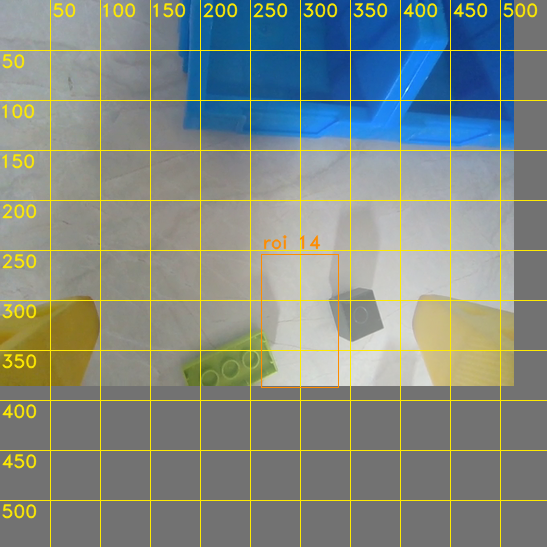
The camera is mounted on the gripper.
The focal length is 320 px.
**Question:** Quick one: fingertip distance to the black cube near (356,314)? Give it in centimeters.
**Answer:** 18.4 cm

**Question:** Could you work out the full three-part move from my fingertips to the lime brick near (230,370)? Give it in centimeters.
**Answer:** 1.6 cm left; 14.1 cm down; 7.9 cm forward

